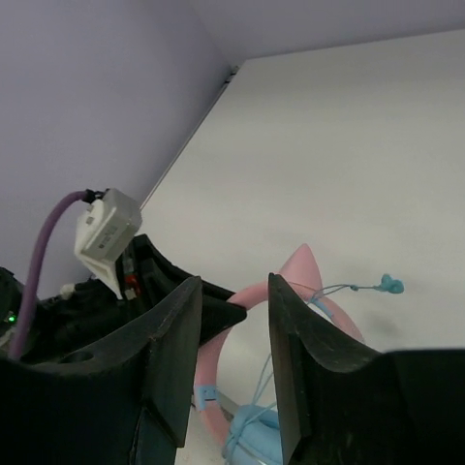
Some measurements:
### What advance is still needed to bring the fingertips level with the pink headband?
11.3 cm

